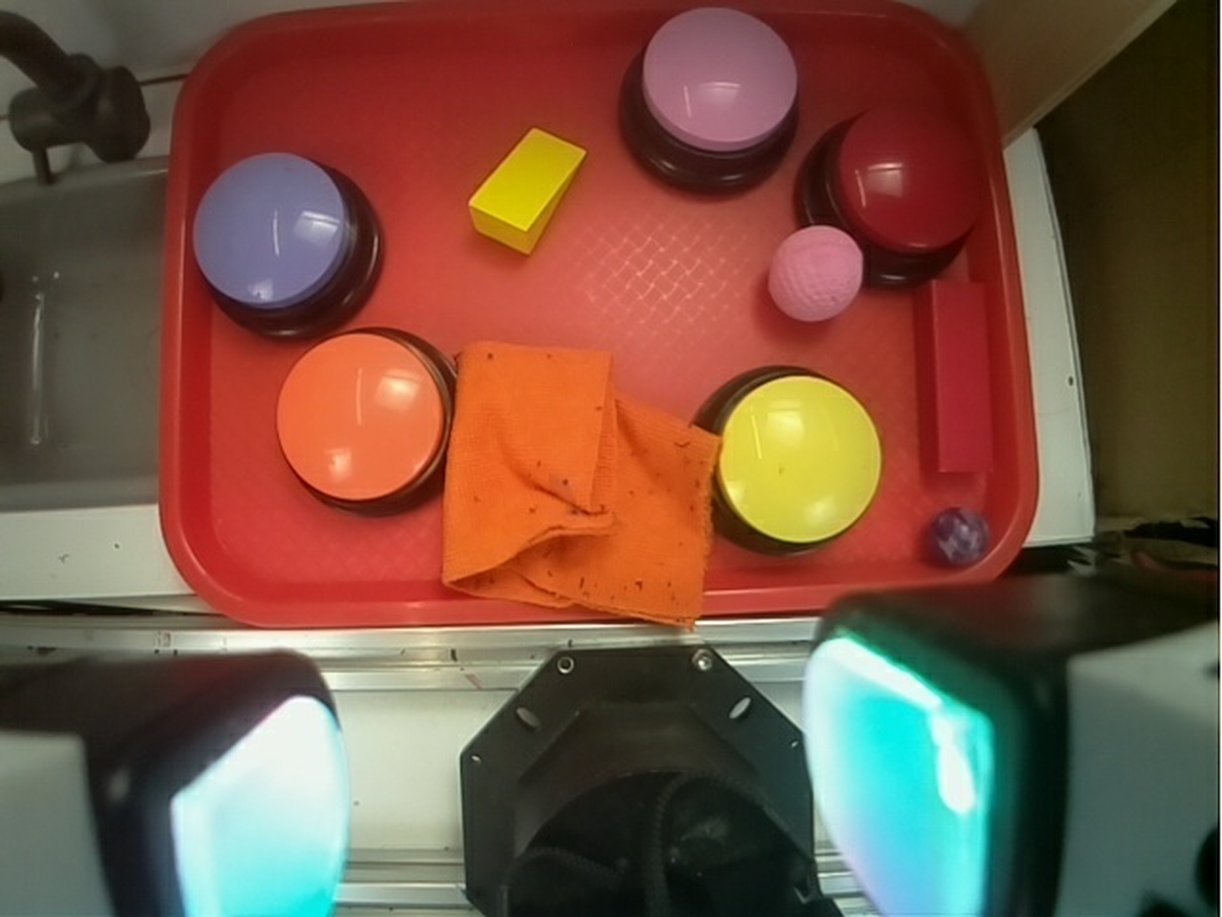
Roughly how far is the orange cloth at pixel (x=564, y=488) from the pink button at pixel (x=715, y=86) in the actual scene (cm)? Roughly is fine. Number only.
19
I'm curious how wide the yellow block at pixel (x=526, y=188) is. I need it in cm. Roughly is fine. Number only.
3
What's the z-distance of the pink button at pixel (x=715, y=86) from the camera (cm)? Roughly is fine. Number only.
27
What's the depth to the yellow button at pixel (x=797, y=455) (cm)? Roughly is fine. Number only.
27
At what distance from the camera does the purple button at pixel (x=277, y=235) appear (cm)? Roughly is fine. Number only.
27
